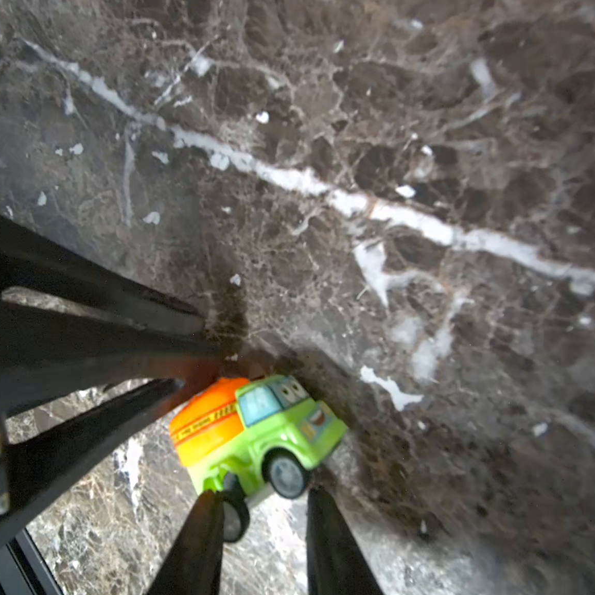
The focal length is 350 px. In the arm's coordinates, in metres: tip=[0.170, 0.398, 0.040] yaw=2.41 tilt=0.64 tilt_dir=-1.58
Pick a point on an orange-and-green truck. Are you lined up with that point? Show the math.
Orange-and-green truck: pixel (252, 432)
Going straight down, the gripper lands at: (263, 500)
Error right in the picture ≈ -0.003 m
Error up in the picture ≈ 0.018 m
Picture right, in the arm's axes = (cos(yaw), sin(yaw)) = (cos(2.41), sin(2.41)) = (-0.744, 0.668)
Picture up, in the arm's axes = (-sin(yaw), cos(yaw)) = (-0.668, -0.744)
Move = error right × picture right + error up × picture up = -0.003 × (-0.744, 0.668) + 0.018 × (-0.668, -0.744) = (-0.010, -0.015) m
New position = tip + move = (0.170, 0.398) + (-0.010, -0.015) = (0.160, 0.383) m
Length of the move = √((-0.010)² + (-0.015)²) = 0.018 m
Lined up (within 0.02 m)? 0.018 < 0.02, so yes
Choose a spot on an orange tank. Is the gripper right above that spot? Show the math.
Orange tank: pixel (208, 423)
Going straight down, the gripper lands at: (263, 500)
Error right in the picture ≈ -0.018 m
Error up in the picture ≈ 0.017 m
Picture right, in the arm's axes = (cos(yaw), sin(yaw)) = (cos(2.41), sin(2.41)) = (-0.744, 0.668)
Picture up, in the arm's axes = (-sin(yaw), cos(yaw)) = (-0.668, -0.744)
Move = error right × picture right + error up × picture up = -0.018 × (-0.744, 0.668) + 0.017 × (-0.668, -0.744) = (0.002, -0.025) m
New position = tip + move = (0.170, 0.398) + (0.002, -0.025) = (0.172, 0.373) m
Length of the move = √(0.002² + (-0.025)²) = 0.025 m
Lined up (within 0.02 m)? 0.025 ≥ 0.02, so no
